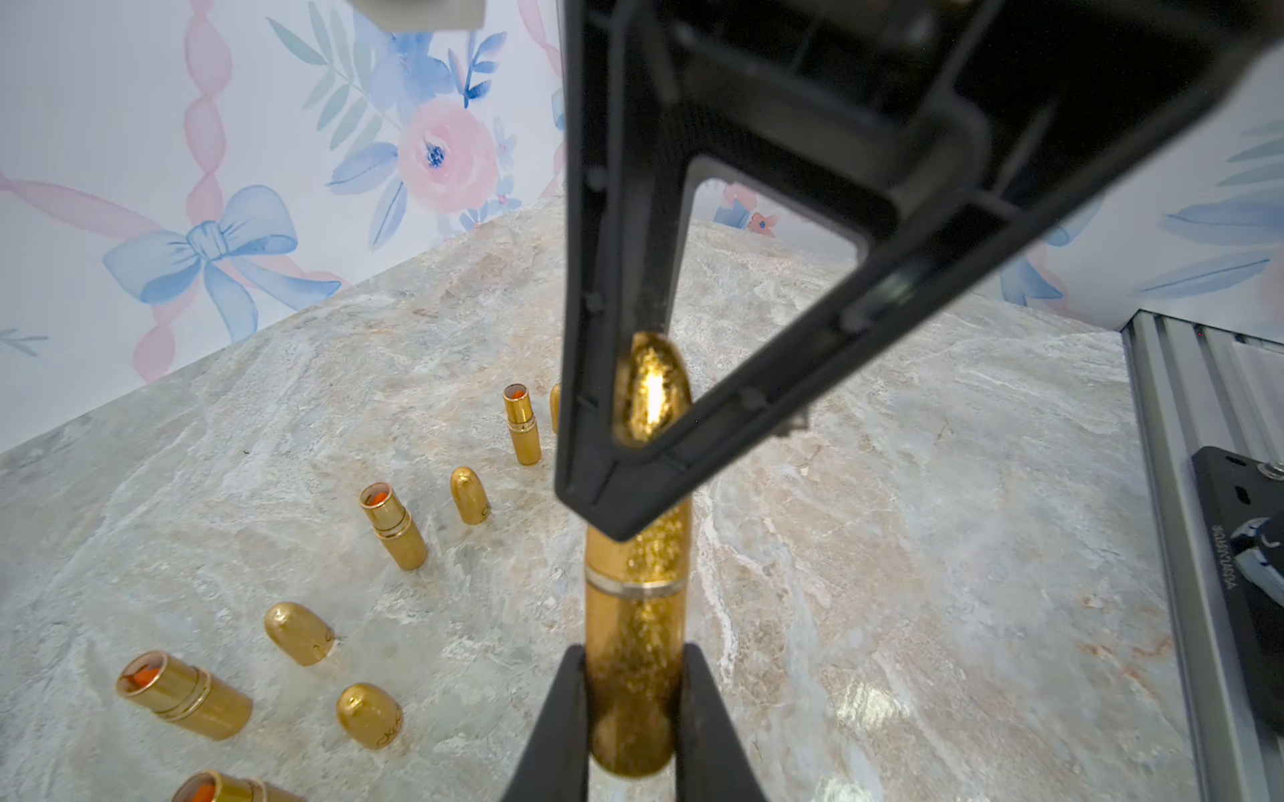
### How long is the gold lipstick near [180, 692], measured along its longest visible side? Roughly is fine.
I'd guess 57 millimeters.

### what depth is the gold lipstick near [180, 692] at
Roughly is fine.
Its depth is about 188 millimeters.

